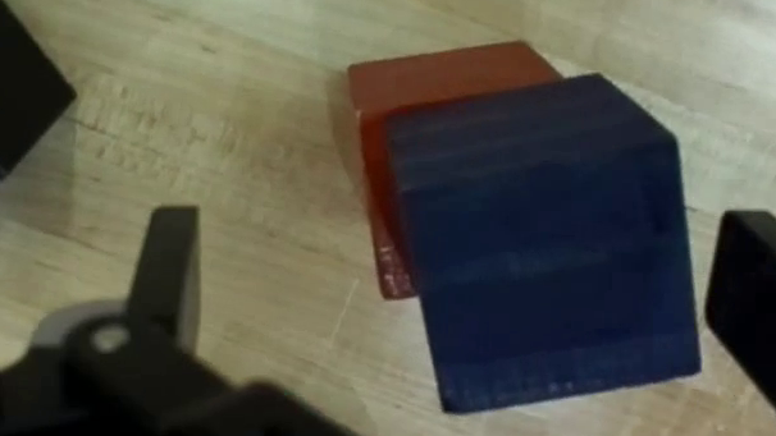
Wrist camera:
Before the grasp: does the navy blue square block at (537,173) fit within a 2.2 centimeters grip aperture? No
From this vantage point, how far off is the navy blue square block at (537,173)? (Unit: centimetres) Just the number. 16.8
